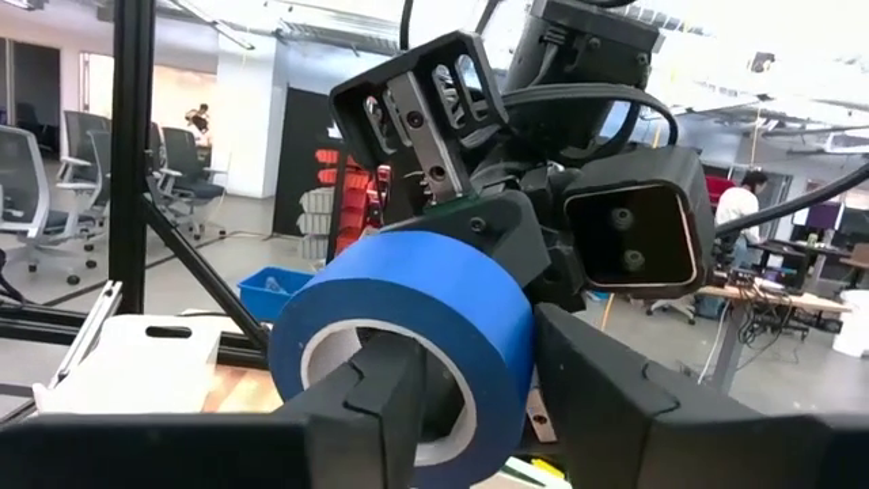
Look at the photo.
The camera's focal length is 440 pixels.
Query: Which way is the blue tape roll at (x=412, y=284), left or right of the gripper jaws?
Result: Left.
